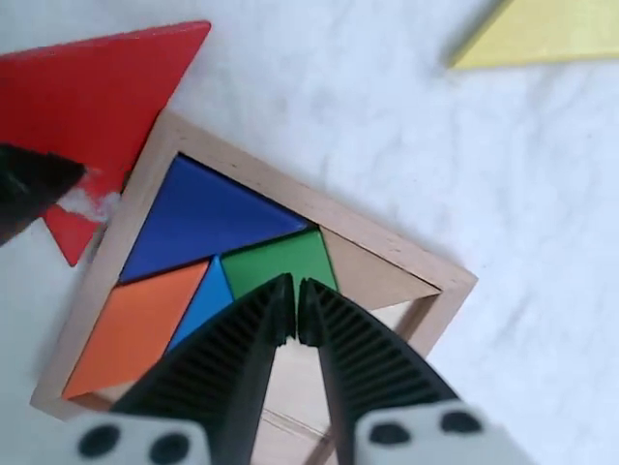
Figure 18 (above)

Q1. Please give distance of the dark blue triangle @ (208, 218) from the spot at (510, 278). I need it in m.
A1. about 0.115 m

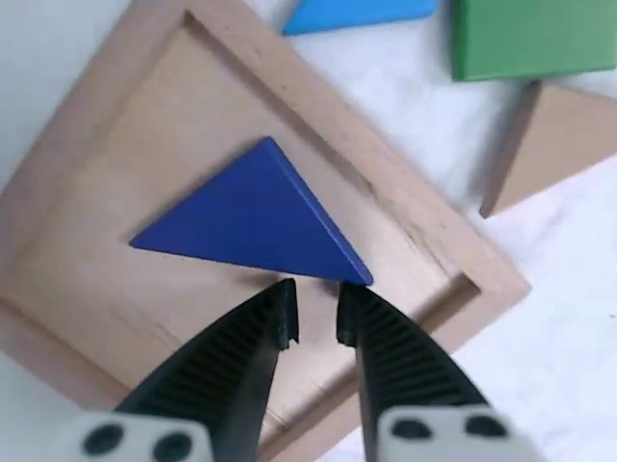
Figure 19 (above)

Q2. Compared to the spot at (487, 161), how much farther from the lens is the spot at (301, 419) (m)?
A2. about 0.029 m

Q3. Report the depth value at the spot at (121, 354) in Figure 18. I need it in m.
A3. about 0.172 m

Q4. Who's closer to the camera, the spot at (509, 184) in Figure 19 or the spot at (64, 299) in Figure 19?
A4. the spot at (509, 184) in Figure 19

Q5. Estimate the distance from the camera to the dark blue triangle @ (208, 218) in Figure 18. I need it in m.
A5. about 0.159 m

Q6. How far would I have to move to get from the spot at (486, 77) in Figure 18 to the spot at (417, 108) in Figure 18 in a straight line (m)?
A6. about 0.025 m

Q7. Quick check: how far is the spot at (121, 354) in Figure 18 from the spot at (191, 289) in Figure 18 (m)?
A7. about 0.039 m

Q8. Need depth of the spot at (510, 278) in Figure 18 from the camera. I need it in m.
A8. about 0.167 m

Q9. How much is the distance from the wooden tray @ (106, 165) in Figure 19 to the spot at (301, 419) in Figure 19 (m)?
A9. about 0.102 m

